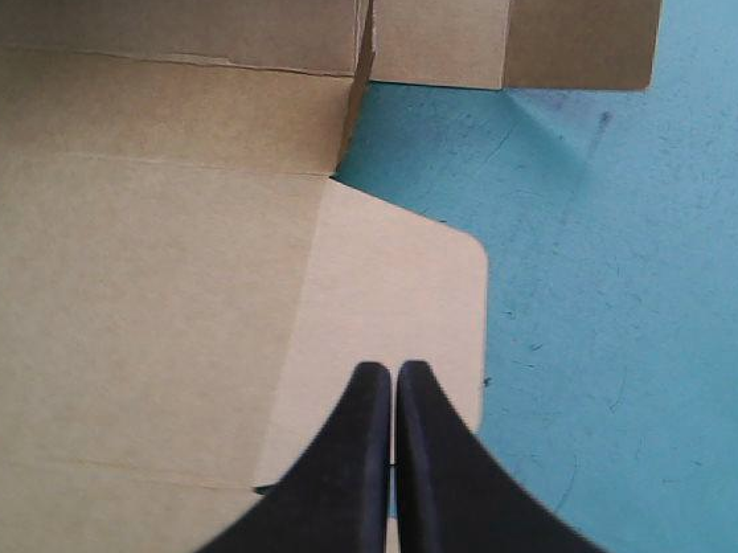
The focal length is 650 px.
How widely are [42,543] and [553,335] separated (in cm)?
25.2

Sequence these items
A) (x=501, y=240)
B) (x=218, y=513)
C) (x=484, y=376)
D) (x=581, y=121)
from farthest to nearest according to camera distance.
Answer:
1. (x=581, y=121)
2. (x=501, y=240)
3. (x=484, y=376)
4. (x=218, y=513)

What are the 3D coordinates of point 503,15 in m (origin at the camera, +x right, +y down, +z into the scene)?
(0.085, -0.165, 0.404)

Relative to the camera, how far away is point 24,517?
0.288 meters

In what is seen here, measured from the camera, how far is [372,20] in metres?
0.401

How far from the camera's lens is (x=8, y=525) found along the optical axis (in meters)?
0.287

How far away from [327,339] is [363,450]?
0.819 feet

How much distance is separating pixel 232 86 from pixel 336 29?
79 millimetres

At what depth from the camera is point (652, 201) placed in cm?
39.4

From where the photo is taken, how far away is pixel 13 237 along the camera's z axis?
36.4 centimetres

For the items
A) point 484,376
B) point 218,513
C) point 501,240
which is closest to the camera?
point 218,513

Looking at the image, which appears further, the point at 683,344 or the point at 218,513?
the point at 683,344

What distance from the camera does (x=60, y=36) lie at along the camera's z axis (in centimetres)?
43.3

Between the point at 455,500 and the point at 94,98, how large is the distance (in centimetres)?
41.5

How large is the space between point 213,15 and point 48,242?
17.7 cm

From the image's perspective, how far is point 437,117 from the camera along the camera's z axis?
1.410 ft

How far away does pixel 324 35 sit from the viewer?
1.377ft

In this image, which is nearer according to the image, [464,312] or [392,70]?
[464,312]

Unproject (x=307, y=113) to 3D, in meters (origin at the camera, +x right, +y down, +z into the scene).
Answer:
(-0.040, -0.106, 0.421)

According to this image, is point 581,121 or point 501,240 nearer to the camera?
point 501,240

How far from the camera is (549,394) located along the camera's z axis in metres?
0.326

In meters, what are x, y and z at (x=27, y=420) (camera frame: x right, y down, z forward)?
(-0.157, 0.065, 0.311)

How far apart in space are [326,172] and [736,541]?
0.279m
